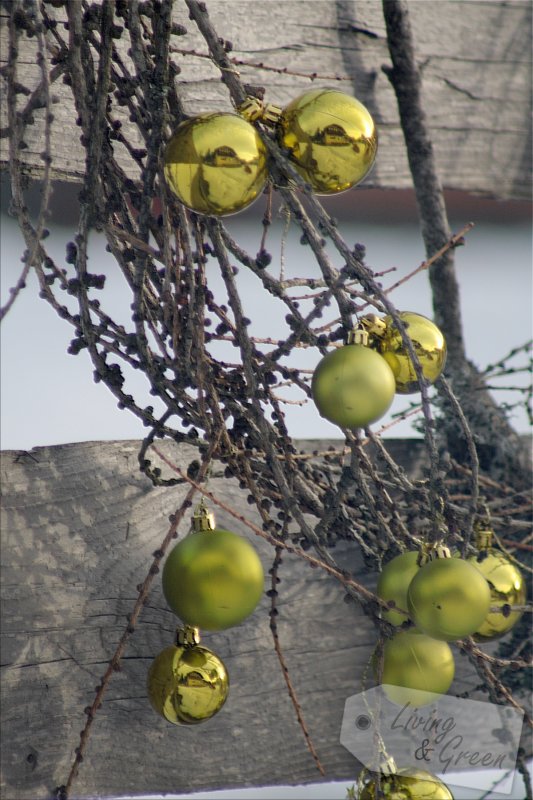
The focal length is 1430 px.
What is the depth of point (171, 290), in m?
0.84
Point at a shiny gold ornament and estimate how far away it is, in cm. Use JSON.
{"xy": [212, 576], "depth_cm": 82.4}
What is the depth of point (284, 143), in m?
0.81
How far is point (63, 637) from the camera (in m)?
0.96
